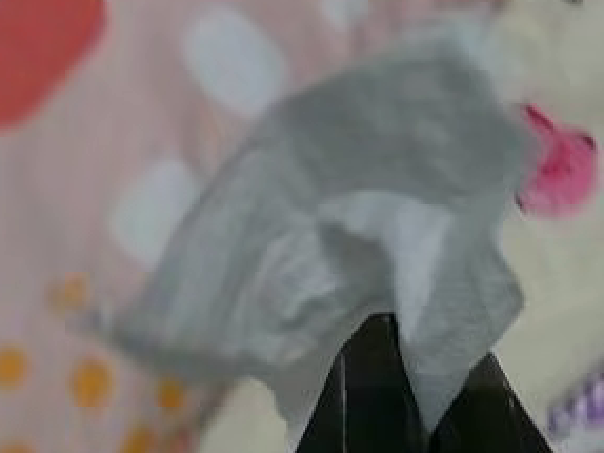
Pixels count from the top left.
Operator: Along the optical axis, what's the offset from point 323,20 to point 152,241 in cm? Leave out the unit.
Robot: -5.6
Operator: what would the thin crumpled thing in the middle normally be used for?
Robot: it looks like a tissue, which is normally used for wiping things or blowing your nose.
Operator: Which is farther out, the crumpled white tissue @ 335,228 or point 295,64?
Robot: point 295,64
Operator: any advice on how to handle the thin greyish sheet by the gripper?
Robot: pinch it gently so it doesn't tear
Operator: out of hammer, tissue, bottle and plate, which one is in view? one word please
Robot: tissue
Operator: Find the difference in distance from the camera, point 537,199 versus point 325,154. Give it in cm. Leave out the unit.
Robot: 28.8
